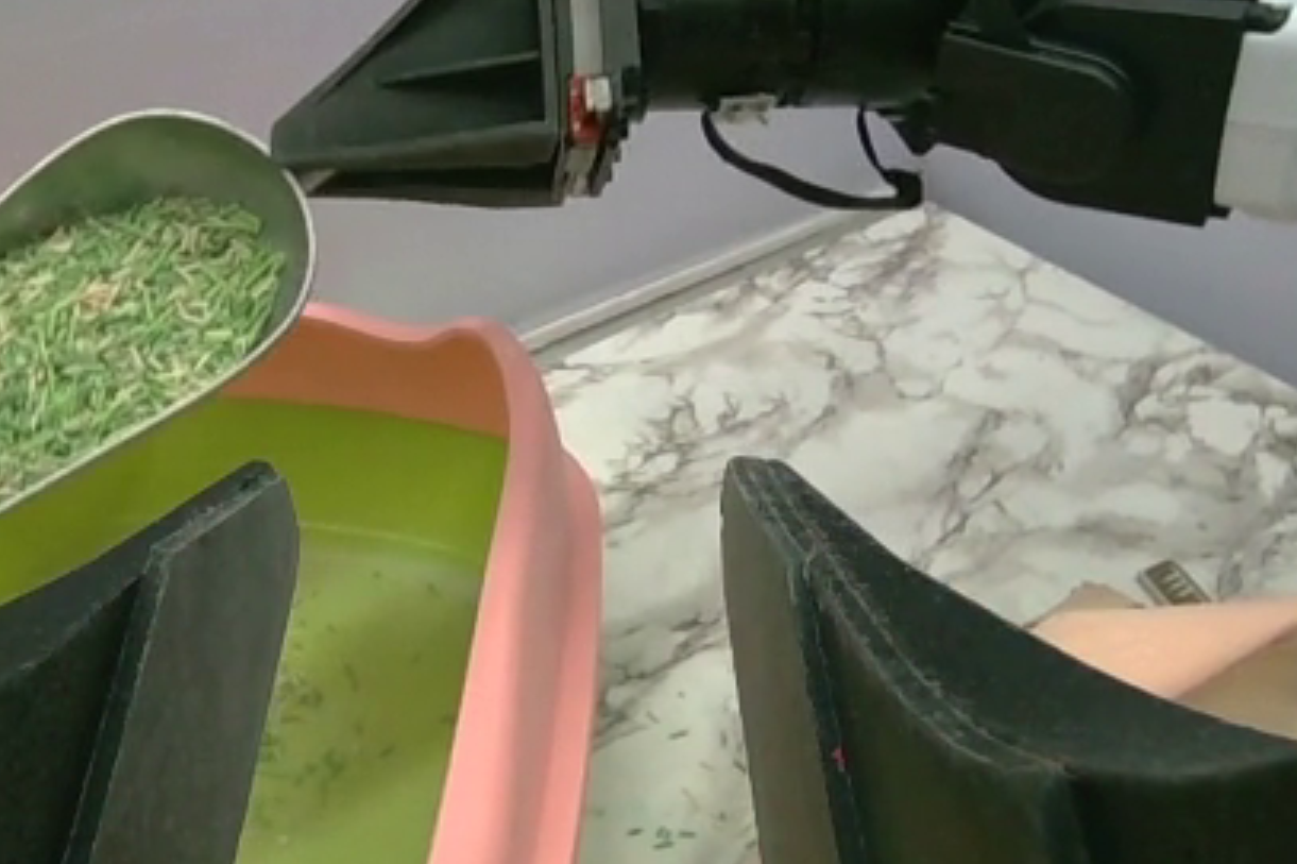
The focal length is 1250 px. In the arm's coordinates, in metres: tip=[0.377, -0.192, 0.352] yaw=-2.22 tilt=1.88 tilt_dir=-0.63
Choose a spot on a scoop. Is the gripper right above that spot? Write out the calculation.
Scoop: pixel (160, 154)
Where the gripper would land: below the image
Gap right in the image ≈ -0.103 m
Gap up in the image ≈ 0.207 m
Image right, in the arm's axes = (cos(yaw), sin(yaw)) = (cos(-2.22), sin(-2.22)) = (-0.605, -0.797)
Image up, in the arm's axes = (-sin(yaw), cos(yaw)) = (0.797, -0.605)
Move = gap right * image right + gap up * image up = -0.103 * (-0.605, -0.797) + 0.207 * (0.797, -0.605) = (0.227, -0.043) m
New position = tip + move = (0.377, -0.192) + (0.227, -0.043) = (0.604, -0.235) m
Length of the move = sqrt(0.227^2 + (-0.043)^2) = 0.231 m
Lined up (within 0.02 m)? 0.231 >= 0.02, so no
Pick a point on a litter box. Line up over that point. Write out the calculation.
Litter box: pixel (450, 824)
Where the gripper would land: below the image
Gap right in the image ≈ -0.015 m
Gap up in the image ≈ 0.106 m
Image right, in the arm's axes = (cos(yaw), sin(yaw)) = (cos(-2.22), sin(-2.22)) = (-0.605, -0.797)
Image up, in the arm's axes = (-sin(yaw), cos(yaw)) = (0.797, -0.605)
Move = gap right * image right + gap up * image up = -0.015 * (-0.605, -0.797) + 0.106 * (0.797, -0.605) = (0.094, -0.052) m
New position = tip + move = (0.377, -0.192) + (0.094, -0.052) = (0.471, -0.244) m
Length of the move = sqrt(0.094^2 + (-0.052)^2) = 0.107 m
Lined up before the move (within 0.02 m)? 0.107 >= 0.02, so no
